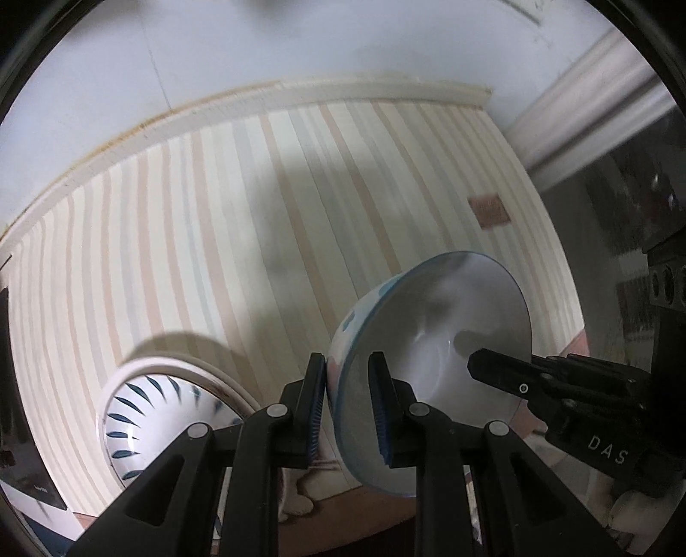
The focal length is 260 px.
Q: is point (522, 271) further away than 80cm from cam
Return a boolean.
A: false
Q: distance from camera to the striped cloth at (215, 240)?
A: 23.9cm
Q: I need the actual distance from point (530, 216) to point (270, 156), not the on-screen one.
A: 39.8cm
